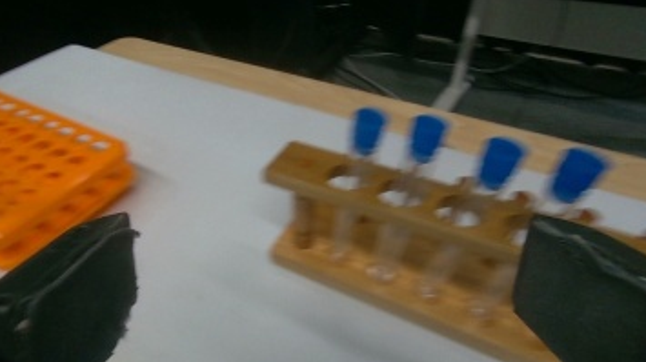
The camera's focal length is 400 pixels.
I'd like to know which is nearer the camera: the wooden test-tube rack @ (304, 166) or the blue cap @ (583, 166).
blue cap

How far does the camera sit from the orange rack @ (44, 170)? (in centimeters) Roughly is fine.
30

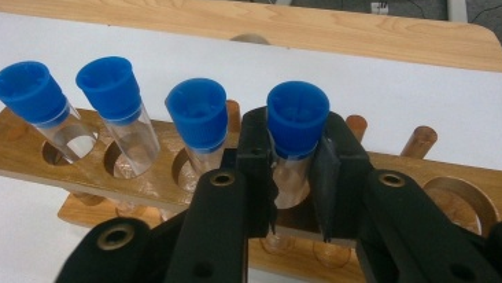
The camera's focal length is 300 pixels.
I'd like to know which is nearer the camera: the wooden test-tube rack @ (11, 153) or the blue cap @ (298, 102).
blue cap

